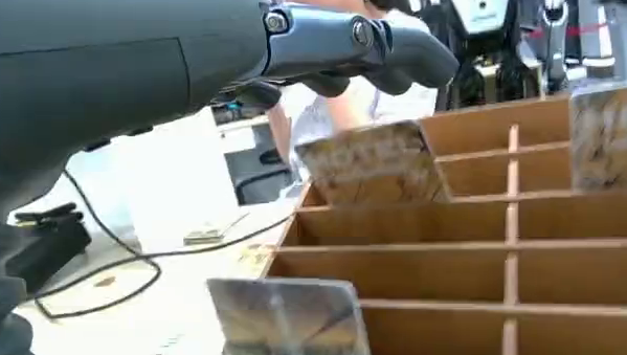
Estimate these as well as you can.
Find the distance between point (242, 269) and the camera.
approximately 42.6 cm
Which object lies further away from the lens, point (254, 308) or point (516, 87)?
point (516, 87)
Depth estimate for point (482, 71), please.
approximately 168.6 cm
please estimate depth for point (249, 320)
approximately 13.8 cm
